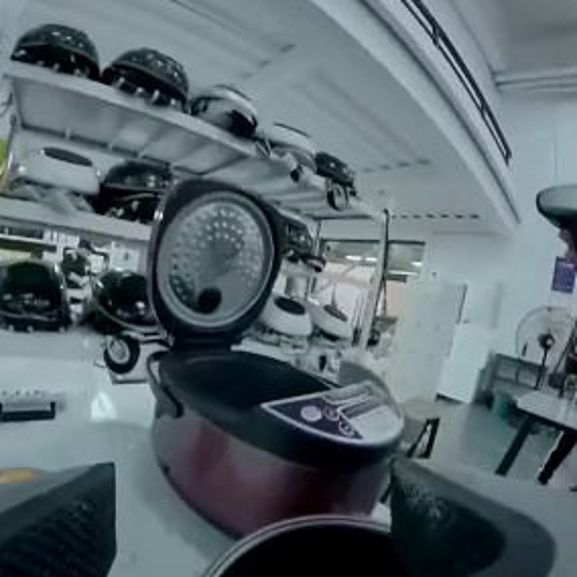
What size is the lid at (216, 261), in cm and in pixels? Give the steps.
Actual size ≈ 28.3 cm
Endpoints: (216, 181), (216, 344)
Size in pixels = 344 - 181 = 163 px
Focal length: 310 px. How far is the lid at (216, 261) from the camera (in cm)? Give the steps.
Depth = focal length · actual size / size in pixels = 310 · 28.3 / 163 = 53.8 cm
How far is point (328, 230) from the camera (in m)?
6.436
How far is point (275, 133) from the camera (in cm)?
123.2
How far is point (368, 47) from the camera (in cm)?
126.2
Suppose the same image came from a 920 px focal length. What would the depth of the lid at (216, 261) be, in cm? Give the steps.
Depth = focal length · actual size / size in pixels = 920 · 28.3 / 163 = 159.7 cm
